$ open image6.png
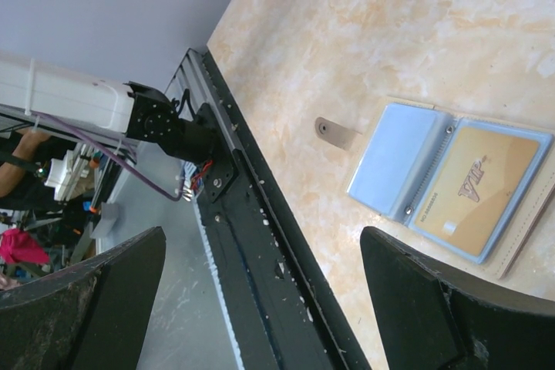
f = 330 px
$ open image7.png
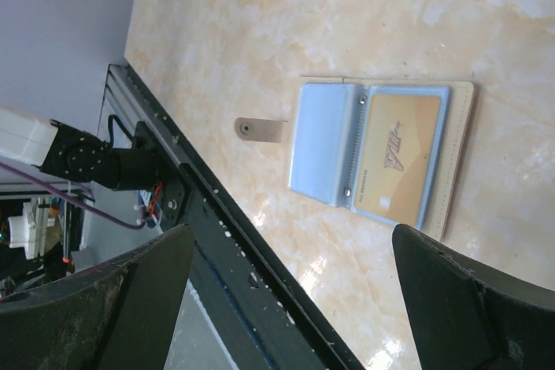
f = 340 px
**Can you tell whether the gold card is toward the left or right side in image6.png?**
right

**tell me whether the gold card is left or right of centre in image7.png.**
right

